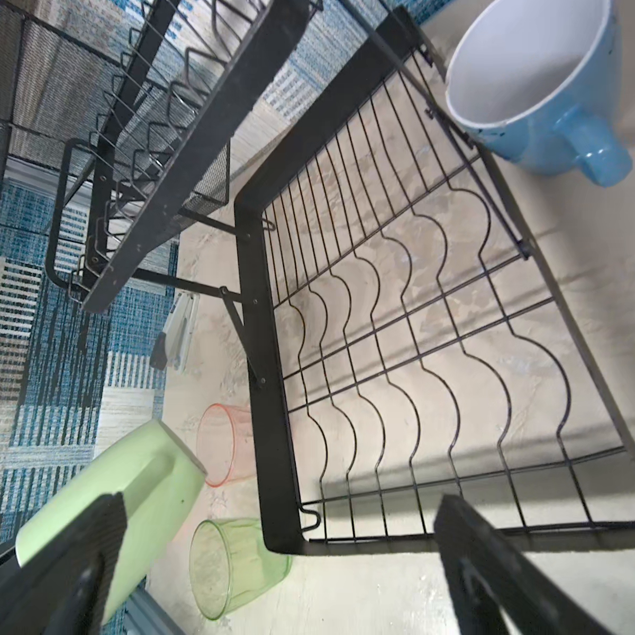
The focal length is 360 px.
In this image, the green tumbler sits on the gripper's left.
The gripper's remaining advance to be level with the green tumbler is 0.152 meters.
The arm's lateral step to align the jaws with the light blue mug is 0.169 meters right.
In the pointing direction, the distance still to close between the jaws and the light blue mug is 0.221 meters.
